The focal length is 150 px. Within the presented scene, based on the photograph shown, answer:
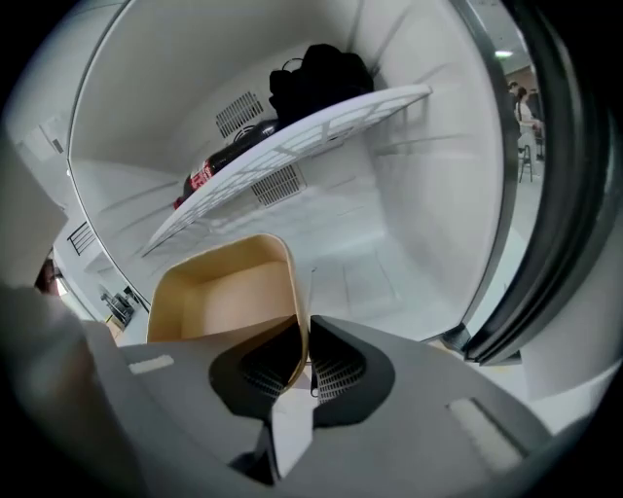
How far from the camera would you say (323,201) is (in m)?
0.26

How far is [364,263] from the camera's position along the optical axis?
0.25 m

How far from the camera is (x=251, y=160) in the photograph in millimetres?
80

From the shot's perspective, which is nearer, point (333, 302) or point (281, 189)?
point (333, 302)

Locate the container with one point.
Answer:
(229, 293)

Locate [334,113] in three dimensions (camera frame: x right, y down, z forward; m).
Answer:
(0.013, -0.073, 0.065)

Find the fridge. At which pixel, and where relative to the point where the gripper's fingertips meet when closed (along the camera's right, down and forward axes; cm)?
[409, 195], offset (11.9, -11.0, 3.8)

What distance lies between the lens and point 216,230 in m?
0.31

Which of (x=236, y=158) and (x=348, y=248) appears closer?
(x=236, y=158)

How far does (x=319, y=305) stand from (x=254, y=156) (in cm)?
22.8

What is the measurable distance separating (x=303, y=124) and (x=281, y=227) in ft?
0.78

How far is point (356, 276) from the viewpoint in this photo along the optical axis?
0.24 meters

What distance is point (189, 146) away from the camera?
0.686 ft

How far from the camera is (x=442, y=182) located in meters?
0.09

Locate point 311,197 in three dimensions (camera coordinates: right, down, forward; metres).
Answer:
(0.001, -0.086, 0.260)

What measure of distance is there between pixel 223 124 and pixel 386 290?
385 mm

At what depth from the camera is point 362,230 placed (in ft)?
0.91

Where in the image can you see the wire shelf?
[291,145]

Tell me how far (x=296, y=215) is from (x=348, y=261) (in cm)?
13.4

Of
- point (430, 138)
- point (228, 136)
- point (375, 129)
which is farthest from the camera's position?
point (228, 136)
